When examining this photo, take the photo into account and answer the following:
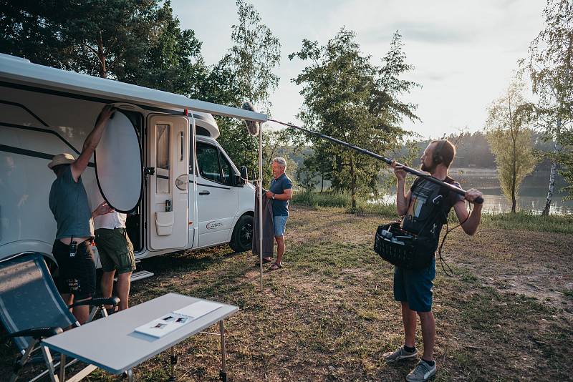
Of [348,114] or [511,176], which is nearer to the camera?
[348,114]

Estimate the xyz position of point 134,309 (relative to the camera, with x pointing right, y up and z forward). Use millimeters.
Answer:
(-1080, -841, 2506)

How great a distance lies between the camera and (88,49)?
12.7 m

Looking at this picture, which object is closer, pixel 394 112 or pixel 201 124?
pixel 201 124

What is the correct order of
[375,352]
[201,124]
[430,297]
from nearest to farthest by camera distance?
[430,297], [375,352], [201,124]

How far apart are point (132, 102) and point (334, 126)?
10412 mm

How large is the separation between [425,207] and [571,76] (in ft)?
43.4

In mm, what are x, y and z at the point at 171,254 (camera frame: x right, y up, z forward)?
(-1970, -1086, 6051)

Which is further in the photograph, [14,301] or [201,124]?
[201,124]

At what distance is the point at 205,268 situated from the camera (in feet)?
17.7

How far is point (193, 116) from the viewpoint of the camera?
4.77 meters

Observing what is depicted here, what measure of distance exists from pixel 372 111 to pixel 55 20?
17.0 metres

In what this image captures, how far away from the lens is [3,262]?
8.84ft

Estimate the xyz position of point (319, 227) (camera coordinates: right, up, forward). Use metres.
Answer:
(0.85, -0.94, 8.99)

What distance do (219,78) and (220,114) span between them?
43.6 feet

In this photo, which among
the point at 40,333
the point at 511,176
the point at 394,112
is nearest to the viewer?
the point at 40,333

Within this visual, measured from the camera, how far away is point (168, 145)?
183 inches

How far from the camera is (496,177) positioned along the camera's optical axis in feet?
72.1

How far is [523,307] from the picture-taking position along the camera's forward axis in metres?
4.06

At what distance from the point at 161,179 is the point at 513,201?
64.0 feet

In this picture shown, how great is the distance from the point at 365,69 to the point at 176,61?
965cm

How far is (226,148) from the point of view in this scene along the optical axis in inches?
634

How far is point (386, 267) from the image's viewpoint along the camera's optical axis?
5484 millimetres
